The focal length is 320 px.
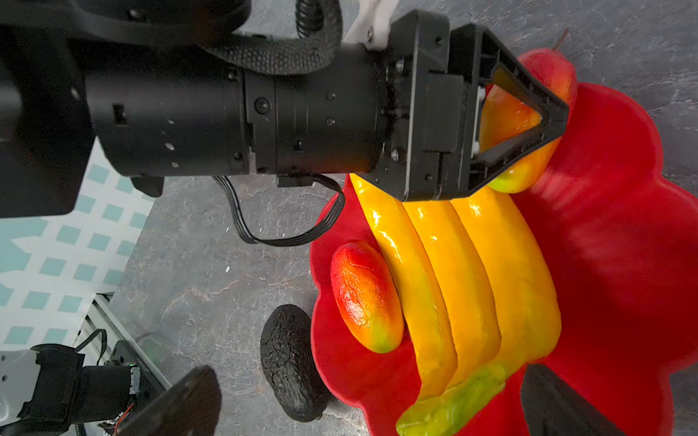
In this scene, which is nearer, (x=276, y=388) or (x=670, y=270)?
(x=670, y=270)

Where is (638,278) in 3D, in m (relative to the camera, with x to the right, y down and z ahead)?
(0.157, 0.030, 0.164)

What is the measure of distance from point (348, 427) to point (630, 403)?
0.200 meters

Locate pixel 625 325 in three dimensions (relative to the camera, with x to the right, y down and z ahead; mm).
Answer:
(147, 53, 163)

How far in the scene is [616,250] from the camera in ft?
0.589

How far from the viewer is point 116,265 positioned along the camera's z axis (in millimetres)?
731

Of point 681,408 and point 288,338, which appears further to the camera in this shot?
point 288,338

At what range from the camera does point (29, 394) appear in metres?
0.382

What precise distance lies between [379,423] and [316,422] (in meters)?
0.109

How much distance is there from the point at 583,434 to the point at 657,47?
0.893 feet

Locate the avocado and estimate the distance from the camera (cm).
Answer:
(291, 362), 27.2 cm

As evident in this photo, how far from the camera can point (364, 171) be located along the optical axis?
15.3 centimetres

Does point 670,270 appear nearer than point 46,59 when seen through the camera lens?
No

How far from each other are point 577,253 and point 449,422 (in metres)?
0.145

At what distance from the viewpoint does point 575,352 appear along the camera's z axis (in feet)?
0.595

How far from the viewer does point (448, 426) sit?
0.122m

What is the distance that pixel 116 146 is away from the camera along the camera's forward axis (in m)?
0.114

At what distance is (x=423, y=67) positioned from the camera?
0.368ft
